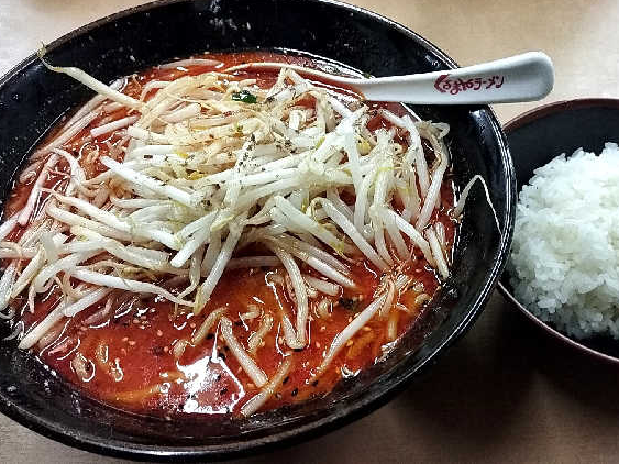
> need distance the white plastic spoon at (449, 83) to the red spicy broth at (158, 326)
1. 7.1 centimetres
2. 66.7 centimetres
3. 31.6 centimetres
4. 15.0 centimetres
4
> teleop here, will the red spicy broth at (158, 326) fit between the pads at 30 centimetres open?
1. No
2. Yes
2
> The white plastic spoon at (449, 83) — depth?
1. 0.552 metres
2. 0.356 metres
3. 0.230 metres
2
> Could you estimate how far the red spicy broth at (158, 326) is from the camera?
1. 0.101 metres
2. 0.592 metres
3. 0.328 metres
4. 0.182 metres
3
